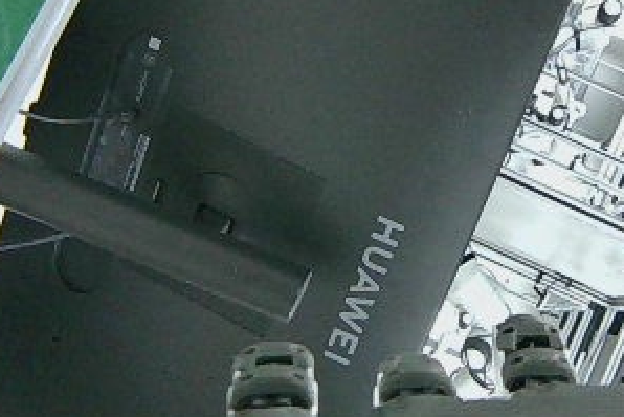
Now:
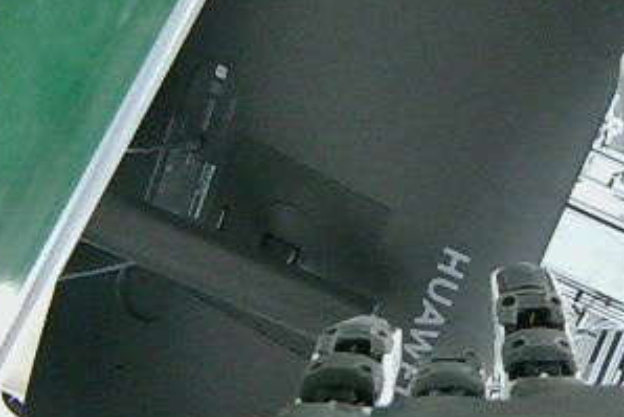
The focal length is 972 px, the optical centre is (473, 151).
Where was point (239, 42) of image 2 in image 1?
[172, 13]
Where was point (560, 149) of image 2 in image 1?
[493, 119]
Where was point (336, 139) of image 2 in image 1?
[270, 109]
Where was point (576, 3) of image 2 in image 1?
out of view
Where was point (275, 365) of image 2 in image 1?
[213, 335]
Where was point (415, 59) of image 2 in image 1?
[348, 28]
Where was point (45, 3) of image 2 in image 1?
out of view
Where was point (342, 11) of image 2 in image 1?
out of view
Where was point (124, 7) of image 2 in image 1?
out of view
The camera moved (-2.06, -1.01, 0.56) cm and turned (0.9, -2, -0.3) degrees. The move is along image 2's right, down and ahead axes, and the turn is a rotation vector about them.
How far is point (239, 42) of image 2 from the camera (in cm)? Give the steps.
In image 1: (172, 13)
Lens distortion: small
Without the rotation = (172, 13) rotated by (-0.9, 2, 0.3) degrees = (210, 28)
Shift in x = 210 - 239 = -29 px
Pixels from centre = 210 - 473 = -263 px
Depth = (focal length * move right - pixels from centre * move ahead) / shift = (972 * (-2.06) - (-263) * 0.56) / (-29) = (-2002.32 - (-147.28)) / (-29) = -1855.04 / (-29) = 64.0 cm
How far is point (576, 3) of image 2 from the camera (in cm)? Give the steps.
In image 1: out of view, so can't triangulate
Estimated depth ≈ 58.7 cm
